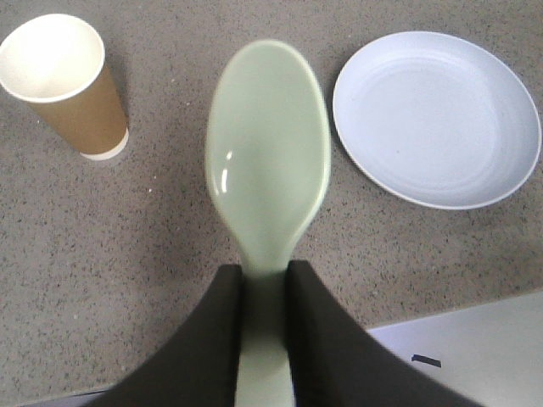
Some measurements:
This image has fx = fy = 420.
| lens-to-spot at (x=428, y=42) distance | 496 millimeters |
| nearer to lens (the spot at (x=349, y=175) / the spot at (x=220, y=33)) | The spot at (x=349, y=175) |
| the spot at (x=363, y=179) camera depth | 448 millimeters |
